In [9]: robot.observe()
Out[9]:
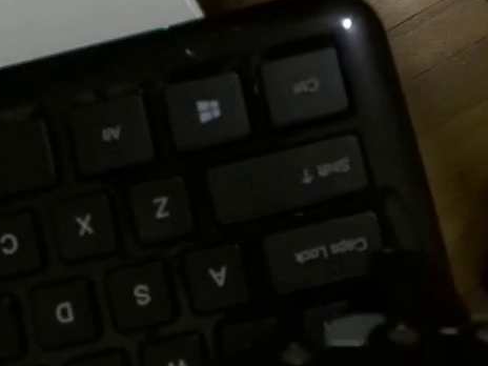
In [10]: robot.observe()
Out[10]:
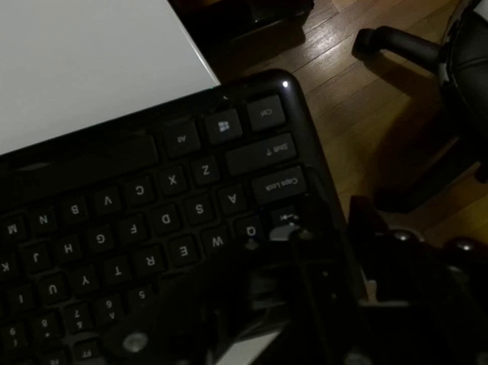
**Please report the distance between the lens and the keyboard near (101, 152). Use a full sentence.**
The range from the camera to the keyboard near (101, 152) is 21.0 cm.

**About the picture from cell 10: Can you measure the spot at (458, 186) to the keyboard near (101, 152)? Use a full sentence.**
The distance of the spot at (458, 186) from the keyboard near (101, 152) is about 94.8 cm.

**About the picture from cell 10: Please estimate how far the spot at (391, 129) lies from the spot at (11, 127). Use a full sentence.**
The distance of the spot at (391, 129) from the spot at (11, 127) is about 87.1 cm.

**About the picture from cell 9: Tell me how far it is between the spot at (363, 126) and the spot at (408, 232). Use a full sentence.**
The direct distance between the spot at (363, 126) and the spot at (408, 232) works out to 2.8 cm.

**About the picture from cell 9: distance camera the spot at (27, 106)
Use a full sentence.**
The estimated depth of the spot at (27, 106) from the camera is 19.3 cm.

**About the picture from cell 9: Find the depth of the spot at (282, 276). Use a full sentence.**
Measured from the camera, the spot at (282, 276) is 18.2 cm away.

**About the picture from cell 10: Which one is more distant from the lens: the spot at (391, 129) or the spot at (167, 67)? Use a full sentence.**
Between the spot at (167, 67) and the spot at (391, 129), the one that lies farther from the camera is the spot at (391, 129).

